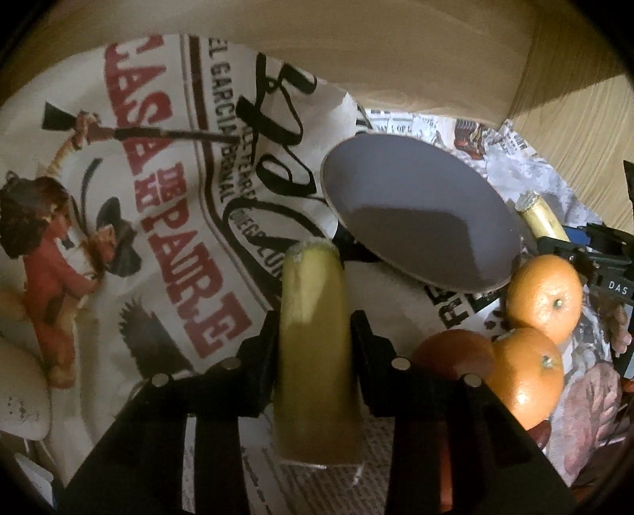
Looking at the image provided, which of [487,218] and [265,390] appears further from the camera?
[487,218]

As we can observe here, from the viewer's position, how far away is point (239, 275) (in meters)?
0.148

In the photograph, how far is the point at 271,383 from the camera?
8.4cm

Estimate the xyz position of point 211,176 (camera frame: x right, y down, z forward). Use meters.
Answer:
(-0.074, -0.055, 0.154)

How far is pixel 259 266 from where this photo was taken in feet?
0.501

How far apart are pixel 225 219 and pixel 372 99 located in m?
0.238

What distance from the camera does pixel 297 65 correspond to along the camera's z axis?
203 millimetres

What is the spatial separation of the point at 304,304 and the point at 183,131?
0.127 meters

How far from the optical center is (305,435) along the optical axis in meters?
0.069

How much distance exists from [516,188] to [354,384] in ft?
1.170

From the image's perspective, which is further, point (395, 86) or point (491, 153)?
point (491, 153)

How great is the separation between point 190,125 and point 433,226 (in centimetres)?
19.2

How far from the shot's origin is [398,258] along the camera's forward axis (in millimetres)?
145

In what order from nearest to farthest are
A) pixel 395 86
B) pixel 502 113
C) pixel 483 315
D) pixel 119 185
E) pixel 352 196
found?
1. pixel 119 185
2. pixel 483 315
3. pixel 352 196
4. pixel 395 86
5. pixel 502 113

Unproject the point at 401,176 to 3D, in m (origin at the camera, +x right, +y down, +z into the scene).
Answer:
(0.081, -0.076, 0.216)

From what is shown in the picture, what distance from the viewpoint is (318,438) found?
0.068 metres

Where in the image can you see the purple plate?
(416, 206)

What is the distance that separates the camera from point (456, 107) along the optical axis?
0.290 meters
